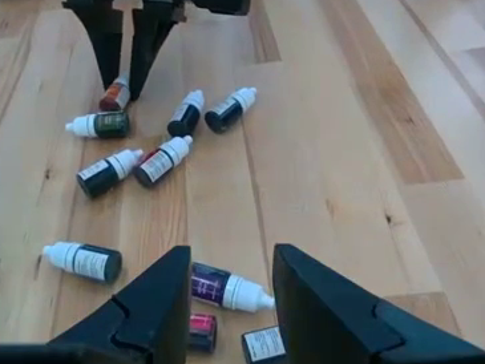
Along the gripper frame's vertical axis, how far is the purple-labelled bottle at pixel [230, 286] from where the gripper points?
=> 6.7 cm down
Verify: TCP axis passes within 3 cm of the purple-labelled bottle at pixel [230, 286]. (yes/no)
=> No
